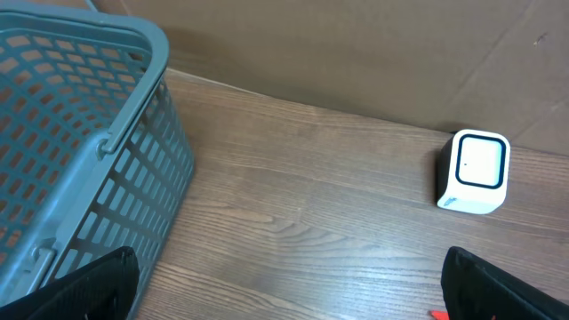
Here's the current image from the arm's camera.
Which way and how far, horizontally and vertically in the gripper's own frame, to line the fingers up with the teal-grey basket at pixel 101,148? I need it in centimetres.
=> 17.0 to the left and 3.4 down
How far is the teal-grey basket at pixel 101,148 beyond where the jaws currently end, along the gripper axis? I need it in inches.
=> 6.8
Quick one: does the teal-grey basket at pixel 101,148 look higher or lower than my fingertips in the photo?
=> higher
